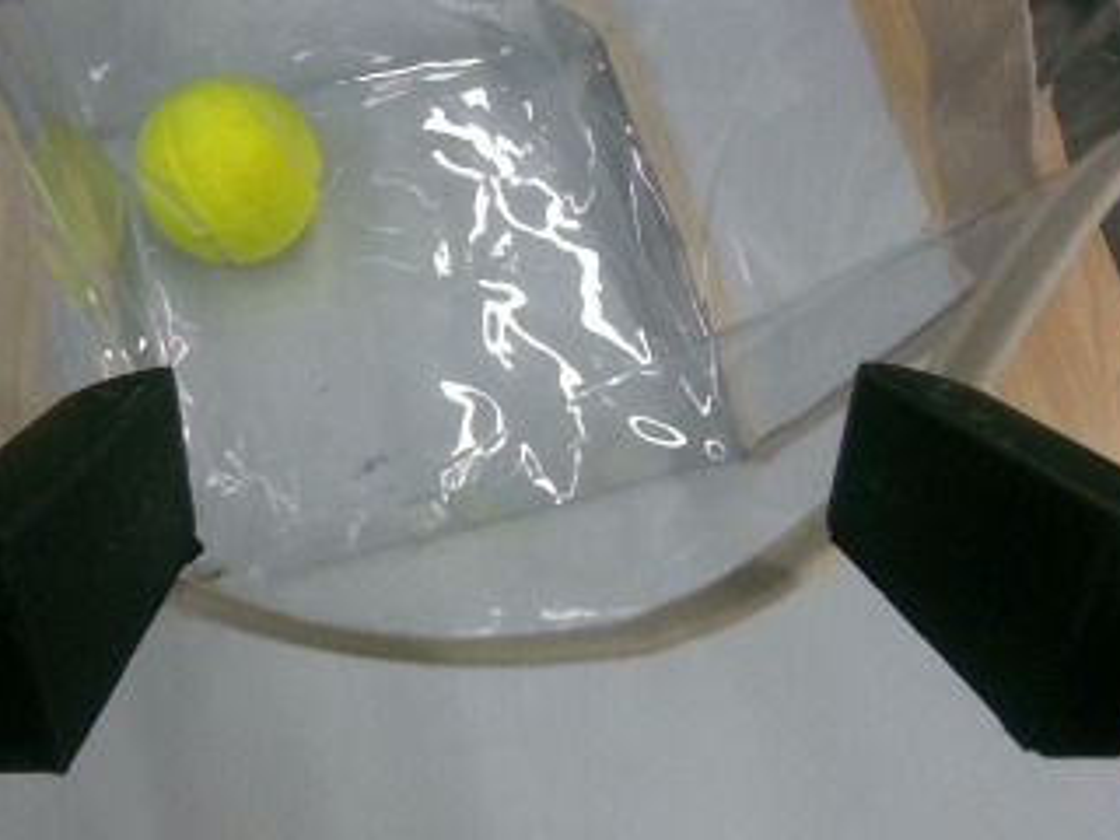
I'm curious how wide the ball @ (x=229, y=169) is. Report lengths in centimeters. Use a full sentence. The width across the ball @ (x=229, y=169) works out to 6.8 centimeters.
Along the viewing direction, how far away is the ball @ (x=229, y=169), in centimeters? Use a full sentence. The ball @ (x=229, y=169) appears at a camera distance of 27.7 centimeters.
